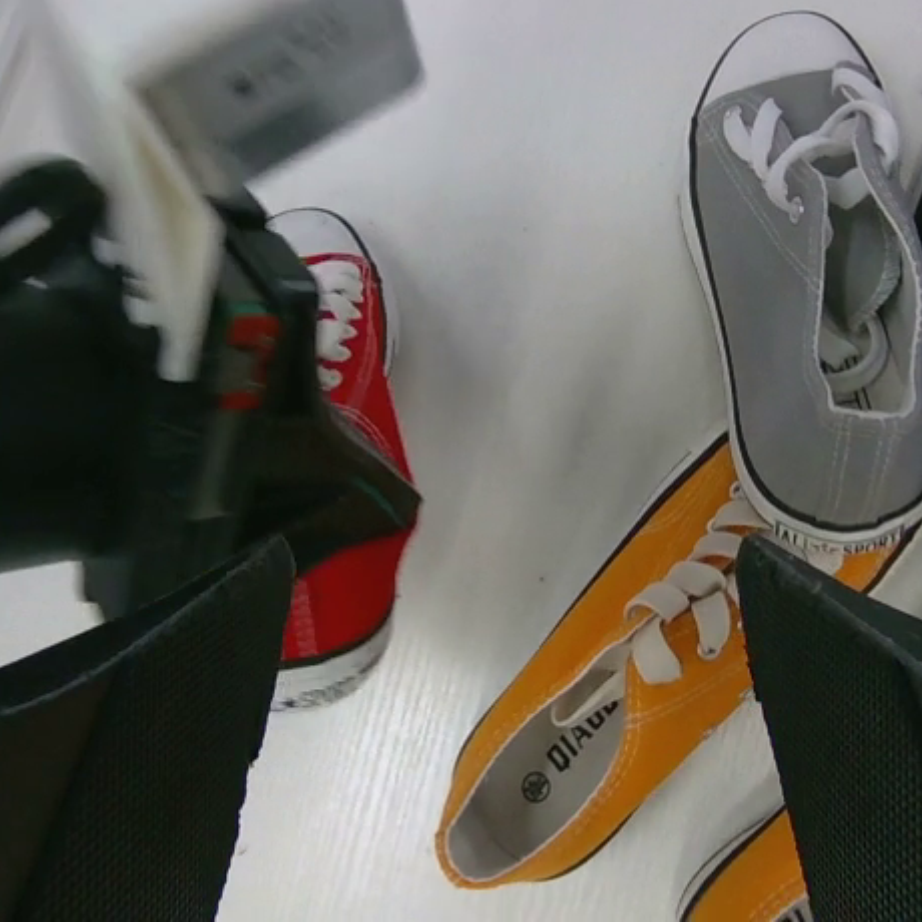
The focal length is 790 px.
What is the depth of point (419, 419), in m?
0.376
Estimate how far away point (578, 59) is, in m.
0.400
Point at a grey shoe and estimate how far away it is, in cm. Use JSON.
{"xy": [792, 201], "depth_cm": 27.2}
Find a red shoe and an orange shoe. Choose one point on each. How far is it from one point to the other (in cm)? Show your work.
Red shoe: pixel (343, 602), depth ≈ 23.8 cm
Orange shoe: pixel (640, 670), depth ≈ 25.9 cm
Difference across the image ≈ 9.7 cm
Depth difference = 25.9 − 23.8 = 2.1 cm
Straight-line distance = √(difference across the image² + depth difference²) = √(9.7² + 2.1²) = 9.9 cm
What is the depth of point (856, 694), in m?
0.095
